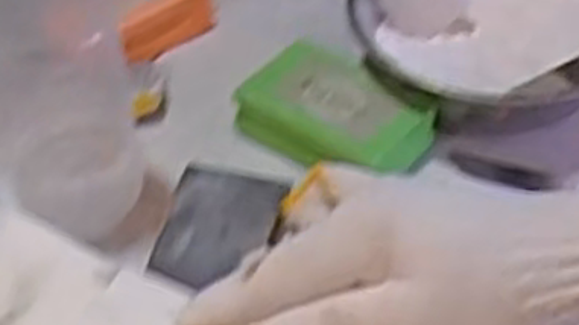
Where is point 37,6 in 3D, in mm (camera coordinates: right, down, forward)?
(-111, -69, 458)

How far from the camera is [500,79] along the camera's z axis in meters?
0.589

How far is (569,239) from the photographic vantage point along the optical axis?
0.365 meters

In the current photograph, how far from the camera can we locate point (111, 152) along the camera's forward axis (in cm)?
53.1

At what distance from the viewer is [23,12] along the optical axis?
1.506ft

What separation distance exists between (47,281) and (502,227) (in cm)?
21.7

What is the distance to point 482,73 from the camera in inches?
23.32

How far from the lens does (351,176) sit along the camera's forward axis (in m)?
0.517

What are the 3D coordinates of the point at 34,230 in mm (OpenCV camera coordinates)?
(-123, 32, 507)

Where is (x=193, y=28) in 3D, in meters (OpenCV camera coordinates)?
(-0.058, -0.082, 0.634)

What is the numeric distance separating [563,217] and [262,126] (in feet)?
0.714

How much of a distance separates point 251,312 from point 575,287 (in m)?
0.114

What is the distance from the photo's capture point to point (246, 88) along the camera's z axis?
56.3 cm

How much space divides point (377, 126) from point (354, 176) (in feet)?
0.136

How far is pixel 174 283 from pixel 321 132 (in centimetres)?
12.6

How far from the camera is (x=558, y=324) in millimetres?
367

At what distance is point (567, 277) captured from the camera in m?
0.362
